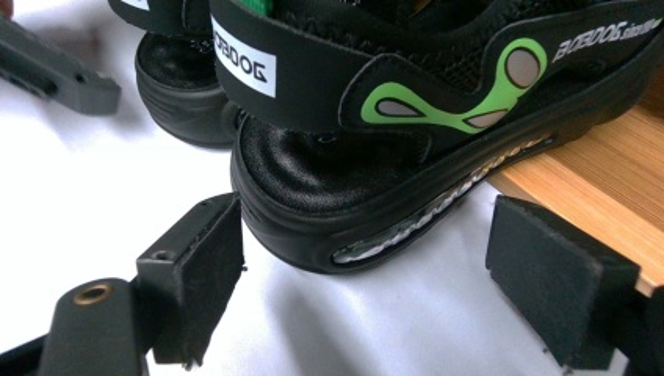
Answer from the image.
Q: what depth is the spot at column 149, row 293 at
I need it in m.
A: around 0.062 meters
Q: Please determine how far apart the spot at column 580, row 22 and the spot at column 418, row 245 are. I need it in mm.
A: around 80 millimeters
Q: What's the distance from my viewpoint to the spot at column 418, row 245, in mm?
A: around 124 millimeters
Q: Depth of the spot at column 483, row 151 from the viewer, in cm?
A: around 10.5 centimeters
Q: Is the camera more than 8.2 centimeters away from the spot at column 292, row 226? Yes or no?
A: yes
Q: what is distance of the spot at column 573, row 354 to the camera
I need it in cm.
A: around 6.5 centimeters
